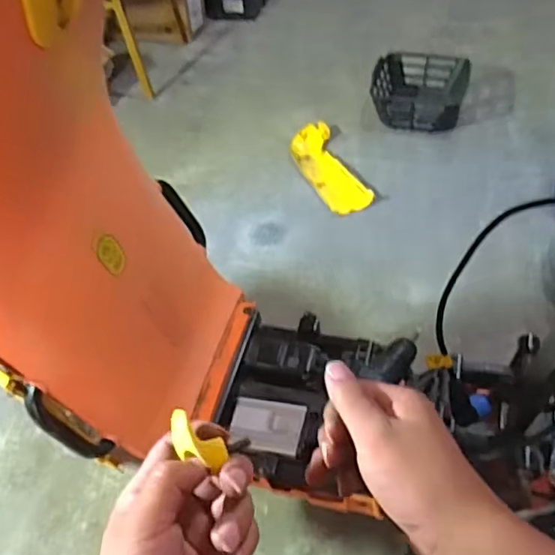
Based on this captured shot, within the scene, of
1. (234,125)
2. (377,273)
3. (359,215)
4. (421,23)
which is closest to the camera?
(377,273)

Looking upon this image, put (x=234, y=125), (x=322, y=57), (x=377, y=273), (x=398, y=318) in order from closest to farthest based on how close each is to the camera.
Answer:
(x=398, y=318), (x=377, y=273), (x=234, y=125), (x=322, y=57)

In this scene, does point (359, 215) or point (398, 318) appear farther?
point (359, 215)

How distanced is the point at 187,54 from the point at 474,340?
1674 mm

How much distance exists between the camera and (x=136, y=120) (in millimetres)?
1845

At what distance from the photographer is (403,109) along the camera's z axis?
5.512 ft

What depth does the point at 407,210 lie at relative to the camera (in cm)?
142.1

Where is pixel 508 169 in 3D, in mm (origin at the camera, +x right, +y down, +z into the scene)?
(573, -267, 1463)

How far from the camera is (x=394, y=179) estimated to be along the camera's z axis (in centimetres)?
151.4

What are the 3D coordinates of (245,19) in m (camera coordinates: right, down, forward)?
(-0.134, -1.084, 2.470)

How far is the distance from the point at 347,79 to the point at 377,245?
35.15 inches

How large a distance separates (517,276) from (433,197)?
0.300m

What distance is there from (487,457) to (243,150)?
1260 millimetres

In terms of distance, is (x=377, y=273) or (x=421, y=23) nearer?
(x=377, y=273)

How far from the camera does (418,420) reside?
33.4 centimetres

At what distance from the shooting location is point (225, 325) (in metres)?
0.820

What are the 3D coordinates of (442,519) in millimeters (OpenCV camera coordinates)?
(86, 126, 306)

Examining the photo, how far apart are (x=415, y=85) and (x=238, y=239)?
94.0cm

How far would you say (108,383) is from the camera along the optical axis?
2.145 ft

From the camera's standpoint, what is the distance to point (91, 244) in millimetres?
607

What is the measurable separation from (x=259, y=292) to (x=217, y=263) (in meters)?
0.129

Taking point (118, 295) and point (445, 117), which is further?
point (445, 117)

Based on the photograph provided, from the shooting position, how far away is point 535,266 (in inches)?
48.80
